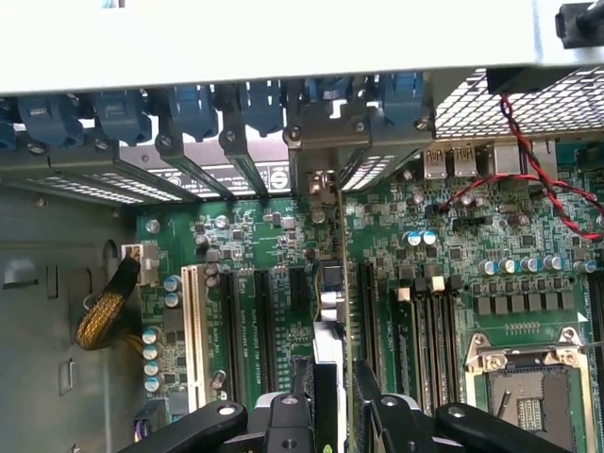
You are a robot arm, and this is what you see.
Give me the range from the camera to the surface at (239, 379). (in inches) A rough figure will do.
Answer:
9
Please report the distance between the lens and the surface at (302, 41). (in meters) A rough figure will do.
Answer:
0.08
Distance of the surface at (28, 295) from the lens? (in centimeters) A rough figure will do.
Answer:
14
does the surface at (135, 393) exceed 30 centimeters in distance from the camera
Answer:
Nope.
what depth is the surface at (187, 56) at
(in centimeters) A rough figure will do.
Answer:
8
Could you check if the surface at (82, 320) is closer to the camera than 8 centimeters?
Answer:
Nope.
